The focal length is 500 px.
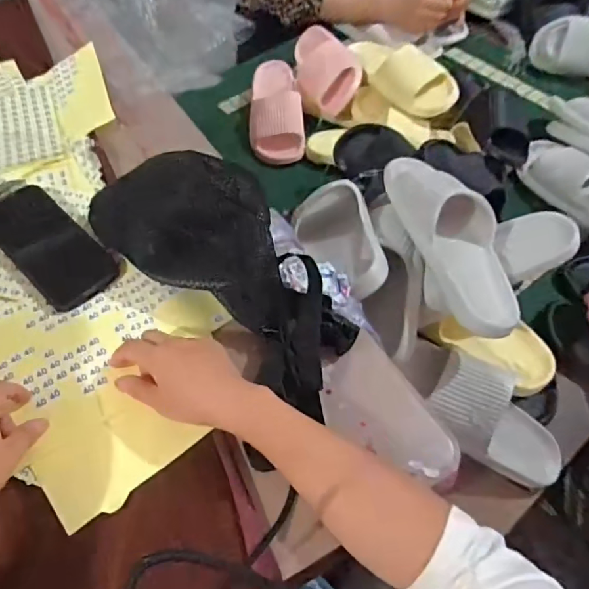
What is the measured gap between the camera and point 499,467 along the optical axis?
0.67 m

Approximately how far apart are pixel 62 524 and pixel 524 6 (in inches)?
57.87

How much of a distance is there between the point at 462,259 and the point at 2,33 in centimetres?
77.7

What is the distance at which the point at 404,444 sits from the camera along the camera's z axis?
0.45m

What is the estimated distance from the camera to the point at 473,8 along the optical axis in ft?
4.59

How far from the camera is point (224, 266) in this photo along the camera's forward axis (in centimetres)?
48.1

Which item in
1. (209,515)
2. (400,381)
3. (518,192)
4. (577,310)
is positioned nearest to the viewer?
(209,515)

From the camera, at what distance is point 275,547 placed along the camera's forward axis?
374 mm

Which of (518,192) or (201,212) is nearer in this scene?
(201,212)

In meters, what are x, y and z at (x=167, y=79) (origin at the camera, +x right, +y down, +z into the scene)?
(-0.188, -0.310, 0.742)

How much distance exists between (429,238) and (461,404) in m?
0.20

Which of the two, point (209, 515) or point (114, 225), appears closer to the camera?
point (209, 515)

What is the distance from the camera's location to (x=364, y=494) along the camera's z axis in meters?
0.38

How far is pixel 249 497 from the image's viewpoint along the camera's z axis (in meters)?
0.39

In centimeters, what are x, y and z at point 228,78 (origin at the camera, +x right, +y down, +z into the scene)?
(-16.0, -49.2, 119.7)

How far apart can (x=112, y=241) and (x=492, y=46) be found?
1.14m

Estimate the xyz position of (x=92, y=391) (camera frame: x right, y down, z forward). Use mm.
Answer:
(-187, 90, 435)

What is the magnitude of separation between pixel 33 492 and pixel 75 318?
0.17 meters

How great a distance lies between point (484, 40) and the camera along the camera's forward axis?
1.31 m

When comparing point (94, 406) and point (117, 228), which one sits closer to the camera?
point (94, 406)

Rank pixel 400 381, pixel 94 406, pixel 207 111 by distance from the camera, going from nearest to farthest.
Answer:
pixel 94 406, pixel 400 381, pixel 207 111

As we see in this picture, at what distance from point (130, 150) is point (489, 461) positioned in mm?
609

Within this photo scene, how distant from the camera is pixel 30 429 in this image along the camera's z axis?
391mm
